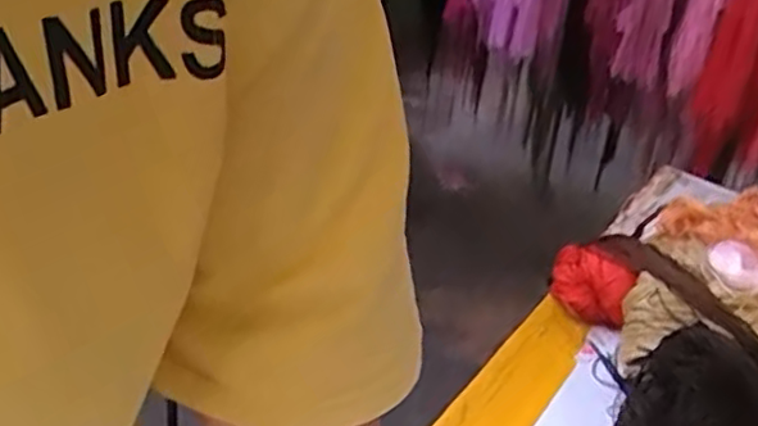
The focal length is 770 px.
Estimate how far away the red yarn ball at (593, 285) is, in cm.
72.6
